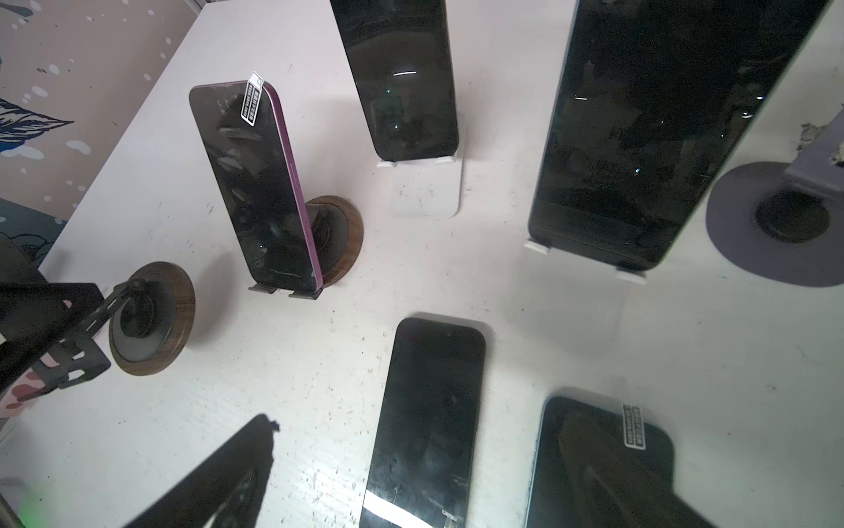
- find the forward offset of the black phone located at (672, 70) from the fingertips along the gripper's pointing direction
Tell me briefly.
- Something like 6.9 cm.
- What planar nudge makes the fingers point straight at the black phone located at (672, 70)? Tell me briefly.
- It needs 9.5 cm right and 9.8 cm up.
